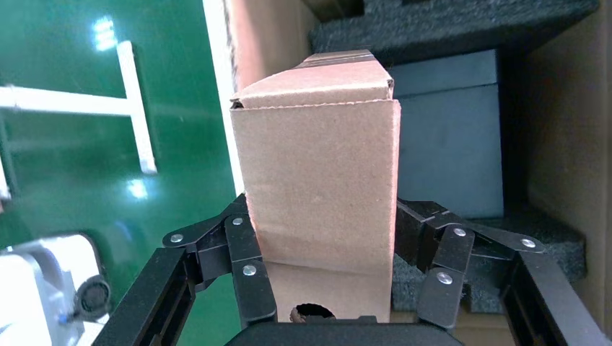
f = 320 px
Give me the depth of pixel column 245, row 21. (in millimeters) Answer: That's 245 millimeters.
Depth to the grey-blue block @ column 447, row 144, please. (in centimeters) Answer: It's about 40.6 centimeters away.
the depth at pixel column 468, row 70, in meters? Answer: Around 0.373 meters.
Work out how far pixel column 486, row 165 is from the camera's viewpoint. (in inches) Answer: I'd say 15.6 inches.
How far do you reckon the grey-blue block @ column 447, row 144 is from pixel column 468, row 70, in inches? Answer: Roughly 3.6 inches in a straight line.
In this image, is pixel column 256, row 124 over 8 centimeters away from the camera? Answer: Yes.
